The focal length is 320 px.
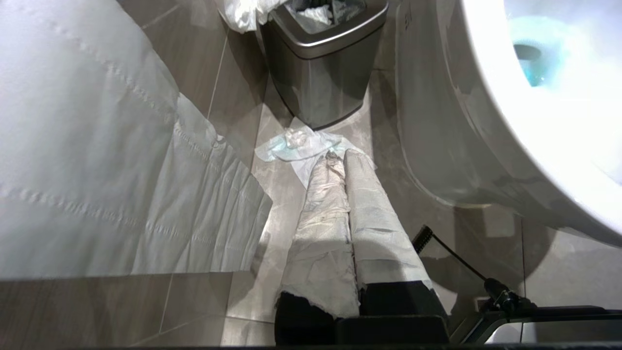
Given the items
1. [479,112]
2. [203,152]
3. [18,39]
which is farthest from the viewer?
[479,112]

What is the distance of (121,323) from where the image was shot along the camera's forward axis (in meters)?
0.310

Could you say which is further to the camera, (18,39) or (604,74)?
(604,74)

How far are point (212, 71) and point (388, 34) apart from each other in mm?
547

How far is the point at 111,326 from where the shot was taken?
0.298 m

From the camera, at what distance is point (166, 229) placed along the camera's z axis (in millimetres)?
178

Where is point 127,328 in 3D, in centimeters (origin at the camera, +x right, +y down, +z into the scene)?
(-19.0, 15.7, 32.2)

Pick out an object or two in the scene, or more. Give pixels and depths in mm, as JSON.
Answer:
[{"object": "large paper sheet", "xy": [97, 170], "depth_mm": 120}, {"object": "bowl", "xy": [510, 127], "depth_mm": 298}, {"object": "cleaner", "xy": [539, 73], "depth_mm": 529}]

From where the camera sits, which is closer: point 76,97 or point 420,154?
point 76,97

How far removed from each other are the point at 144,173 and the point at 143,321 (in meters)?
0.282

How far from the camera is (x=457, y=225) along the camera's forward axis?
689 mm

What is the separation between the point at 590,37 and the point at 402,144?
36.3cm

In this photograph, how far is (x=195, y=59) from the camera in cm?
43.6

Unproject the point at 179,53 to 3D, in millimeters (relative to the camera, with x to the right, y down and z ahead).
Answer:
(-169, -158, 401)

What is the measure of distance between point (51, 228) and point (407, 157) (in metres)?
0.694

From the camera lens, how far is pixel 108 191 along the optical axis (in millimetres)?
126

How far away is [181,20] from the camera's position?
1.301ft

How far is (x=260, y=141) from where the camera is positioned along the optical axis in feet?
2.495
